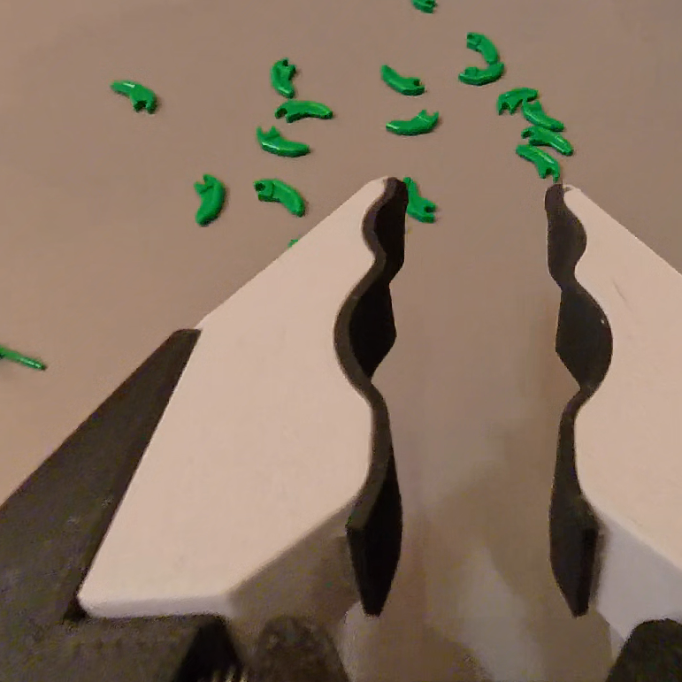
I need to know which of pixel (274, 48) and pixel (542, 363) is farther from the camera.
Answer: Pixel (274, 48)
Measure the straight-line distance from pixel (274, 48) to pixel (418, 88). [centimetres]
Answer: 5.9 cm
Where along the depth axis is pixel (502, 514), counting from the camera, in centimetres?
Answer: 17.9 cm
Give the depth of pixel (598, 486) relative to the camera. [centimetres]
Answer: 7.2 cm
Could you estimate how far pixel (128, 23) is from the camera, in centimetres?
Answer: 28.2 cm
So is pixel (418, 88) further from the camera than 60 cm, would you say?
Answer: No
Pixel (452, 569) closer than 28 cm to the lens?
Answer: Yes
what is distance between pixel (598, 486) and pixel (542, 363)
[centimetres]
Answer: 13.1 cm
